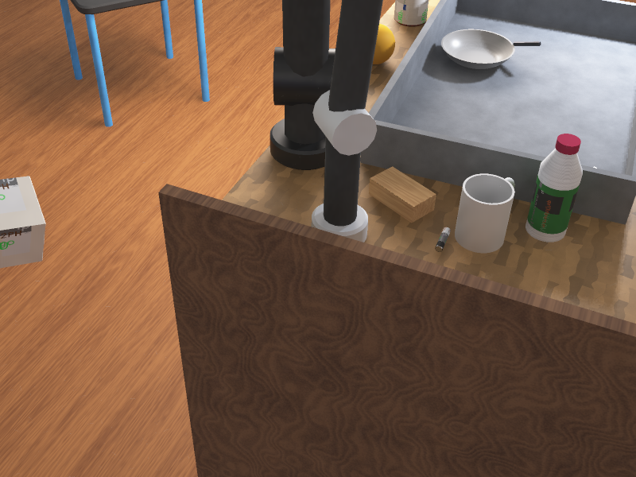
From where this photo was taken, how far away is the block at x=401, y=194? Use a full sentence. Along the camera's viewing axis, the block at x=401, y=194 is 114.6 cm out.
How far back is the bowl at x=477, y=48 relative to the battery at x=443, y=239, as seen by the camera? Use a full sentence. From the camera, the bowl at x=477, y=48 is more distant than the battery at x=443, y=239 by 43.0 cm.
How far into the scene is the mug at x=482, y=218, counting from the camera? Use a full sentence. The mug at x=482, y=218 lies at roughly 106.0 cm from the camera.
Which one's nearer, the point at x=118, y=250 or the point at x=592, y=273? Use a full sentence. Between the point at x=592, y=273 and the point at x=118, y=250, the nearer to the camera turns out to be the point at x=592, y=273.
